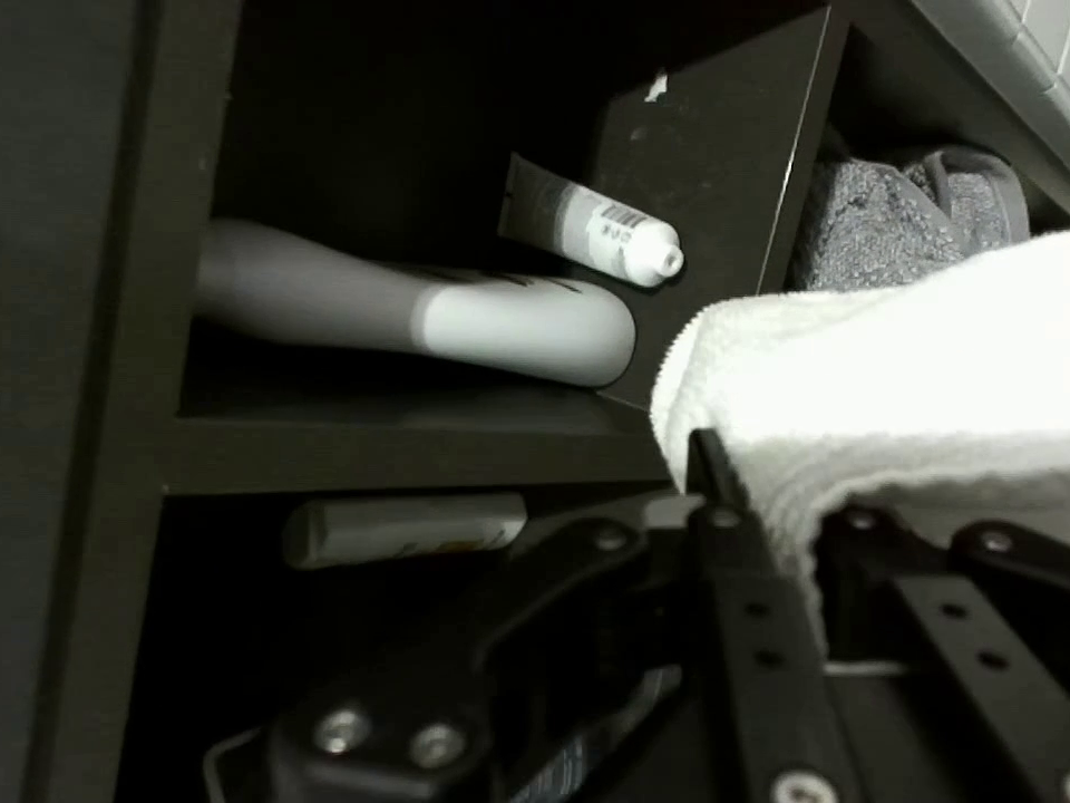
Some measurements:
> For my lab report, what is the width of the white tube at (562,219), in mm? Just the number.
34
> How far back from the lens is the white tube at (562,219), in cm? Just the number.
40.9
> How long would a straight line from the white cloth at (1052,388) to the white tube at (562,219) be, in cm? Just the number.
30.0
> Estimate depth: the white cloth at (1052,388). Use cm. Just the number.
13.9
